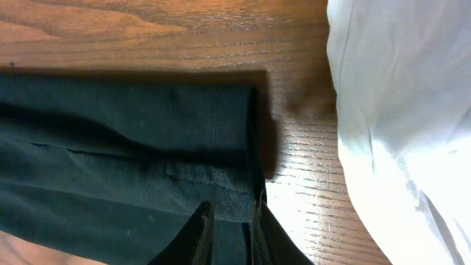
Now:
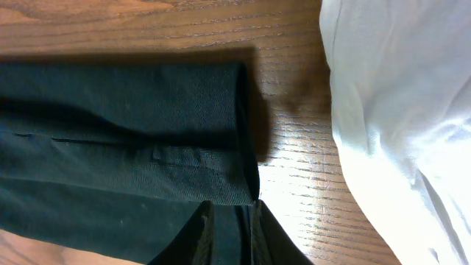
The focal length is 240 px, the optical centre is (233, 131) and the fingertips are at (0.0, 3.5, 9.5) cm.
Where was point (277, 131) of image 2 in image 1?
[284, 149]
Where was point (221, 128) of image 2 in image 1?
[232, 147]
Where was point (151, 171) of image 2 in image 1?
[164, 186]
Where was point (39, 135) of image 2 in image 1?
[55, 146]
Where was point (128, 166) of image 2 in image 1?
[141, 180]
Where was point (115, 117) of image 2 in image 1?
[129, 132]
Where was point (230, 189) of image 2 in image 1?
[240, 207]
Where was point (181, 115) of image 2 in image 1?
[193, 134]
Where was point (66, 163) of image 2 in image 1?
[79, 174]
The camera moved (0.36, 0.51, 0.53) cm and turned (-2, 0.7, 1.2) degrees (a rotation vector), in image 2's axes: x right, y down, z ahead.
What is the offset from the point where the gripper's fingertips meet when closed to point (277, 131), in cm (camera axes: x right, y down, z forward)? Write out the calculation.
Match in image 1: (284, 149)
Lens distortion: small
Without the rotation = (284, 149) rotated by (2, -0.7, -1.2) degrees = (281, 140)
Parallax in y = 140 − 131 = 9 px, too small to triangulate
Estimated depth ≈ 13.0 cm
Right of the camera = (x − centre x) × depth / focal length = (277 − 233) × 13.0 / 240 = 2.4 cm
Down from the camera = (y − centre y) × depth / focal length = (131 − 131) × 13.0 / 240 = 0.0 cm
From the fingertips = (right, down, depth) − fingertips = (2.4, 0.0, 13.0) − (0.0, 3.5, 9.5) = (2.4, -3.5, 3.5) cm
Would the fingertips close on that exact spot? no
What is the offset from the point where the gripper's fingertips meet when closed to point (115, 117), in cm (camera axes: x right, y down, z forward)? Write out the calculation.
Match in image 1: (129, 132)
Lens distortion: small
Without the rotation = (129, 132) rotated by (2, -0.7, -1.2) degrees = (125, 126)
Parallax in x = 125 − 115 = 10 px
Pixels from centre = 125 − 233 = -108 px
Depth = (focal length × move right − pixels from centre × move ahead) / parallax = (240 × 0.36 − (-108) × 0.53) / 10 = (86.4 − (-57.24)) / 10 = 143.64 / 10 = 14.4 cm
Right of the camera = (x − centre x) × depth / focal length = (115 − 233) × 14.4 / 240 = -7.1 cm
Down from the camera = (y − centre y) × depth / focal length = (117 − 131) × 14.4 / 240 = -0.8 cm
From the fingertips = (right, down, depth) − fingertips = (-7.1, -0.8, 14.4) − (0.0, 3.5, 9.5) = (-7.1, -4.3, 4.9) cm
Would the fingertips close on that exact spot? no
